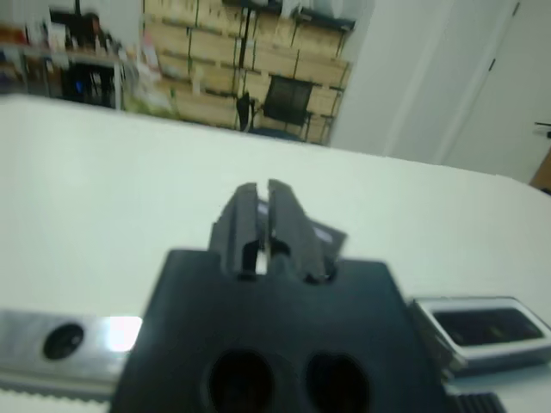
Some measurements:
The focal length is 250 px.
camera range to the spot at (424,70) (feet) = 7
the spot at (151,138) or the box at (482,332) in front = box at (482,332)
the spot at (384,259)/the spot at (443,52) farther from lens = spot at (443,52)
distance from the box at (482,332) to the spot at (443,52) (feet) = 9
